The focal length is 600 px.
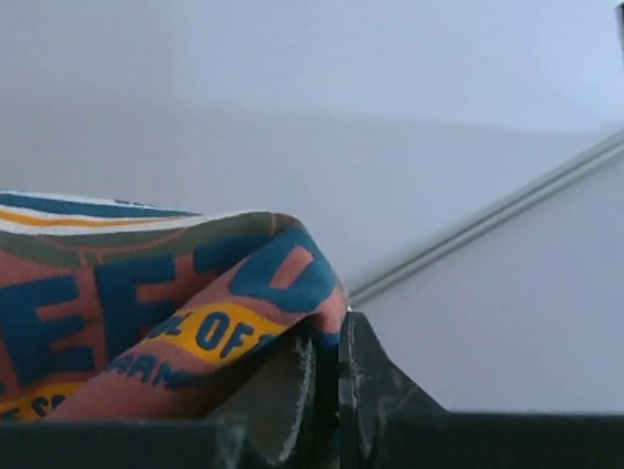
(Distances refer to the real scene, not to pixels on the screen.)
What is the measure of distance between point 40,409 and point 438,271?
3.146ft

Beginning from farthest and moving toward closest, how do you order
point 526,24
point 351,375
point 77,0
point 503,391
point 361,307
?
point 361,307 → point 503,391 → point 526,24 → point 77,0 → point 351,375

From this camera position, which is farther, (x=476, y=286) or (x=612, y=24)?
(x=476, y=286)

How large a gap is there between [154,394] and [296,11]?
2.002 ft

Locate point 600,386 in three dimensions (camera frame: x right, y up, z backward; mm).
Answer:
(403, -212, -800)

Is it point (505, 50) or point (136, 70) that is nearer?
point (136, 70)

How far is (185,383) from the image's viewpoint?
0.102 m

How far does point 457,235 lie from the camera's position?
1034mm

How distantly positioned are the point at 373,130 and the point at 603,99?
0.345 m

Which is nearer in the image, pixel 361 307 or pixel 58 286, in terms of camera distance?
pixel 58 286

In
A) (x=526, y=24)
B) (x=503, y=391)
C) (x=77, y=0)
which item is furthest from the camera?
(x=503, y=391)

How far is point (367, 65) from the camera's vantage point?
2.394ft

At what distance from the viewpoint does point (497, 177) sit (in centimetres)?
96.4

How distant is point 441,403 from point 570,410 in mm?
212

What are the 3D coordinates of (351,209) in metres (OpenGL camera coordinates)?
(0.065, 0.040, -0.960)

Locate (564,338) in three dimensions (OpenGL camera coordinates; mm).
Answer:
(374, -153, -854)

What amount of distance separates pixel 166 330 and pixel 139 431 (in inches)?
2.96

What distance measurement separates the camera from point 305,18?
66.0 centimetres

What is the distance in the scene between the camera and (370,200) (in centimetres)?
95.4

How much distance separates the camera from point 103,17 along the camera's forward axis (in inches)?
23.96

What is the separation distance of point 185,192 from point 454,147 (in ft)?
1.309

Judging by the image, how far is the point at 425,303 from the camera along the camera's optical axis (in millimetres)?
1043

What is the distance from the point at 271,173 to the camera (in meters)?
0.846
